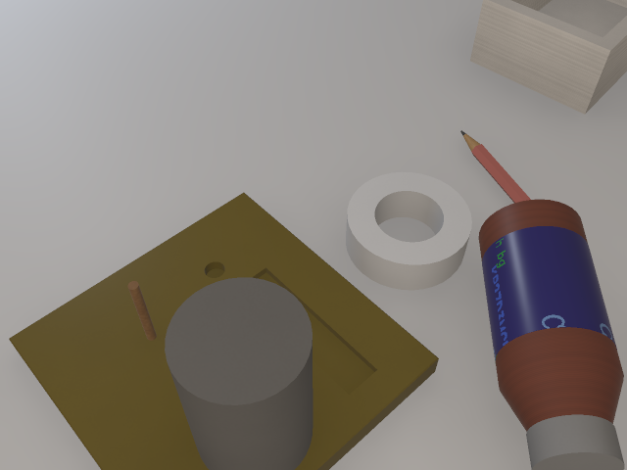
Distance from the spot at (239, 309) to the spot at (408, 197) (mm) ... 141 mm
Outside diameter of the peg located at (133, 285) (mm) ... 4 mm
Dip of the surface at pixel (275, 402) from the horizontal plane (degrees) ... 90 deg
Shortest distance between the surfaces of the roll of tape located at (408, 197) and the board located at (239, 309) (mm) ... 14 mm
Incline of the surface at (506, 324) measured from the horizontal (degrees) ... 62 deg
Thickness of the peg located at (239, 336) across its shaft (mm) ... 44 mm
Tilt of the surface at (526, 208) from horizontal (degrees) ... 19 deg
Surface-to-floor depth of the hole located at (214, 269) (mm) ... 5 mm
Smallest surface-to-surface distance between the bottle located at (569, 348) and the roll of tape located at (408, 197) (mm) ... 4 mm
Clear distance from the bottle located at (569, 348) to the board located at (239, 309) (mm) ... 22 mm
